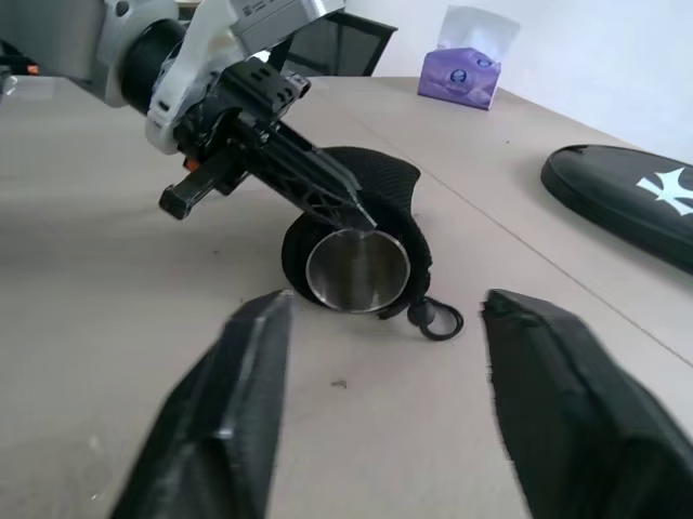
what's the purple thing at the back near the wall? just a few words a pack of tissues
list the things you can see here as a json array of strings ["robot arm with a gripper", "metal cup", "black mesh pouch", "pack of tissues", "black rounded object with a logo", "table", "chair"]
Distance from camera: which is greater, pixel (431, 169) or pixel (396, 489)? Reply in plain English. My answer is pixel (431, 169).
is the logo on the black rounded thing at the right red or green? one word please white
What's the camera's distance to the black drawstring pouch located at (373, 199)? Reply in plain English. 0.228 metres from the camera.
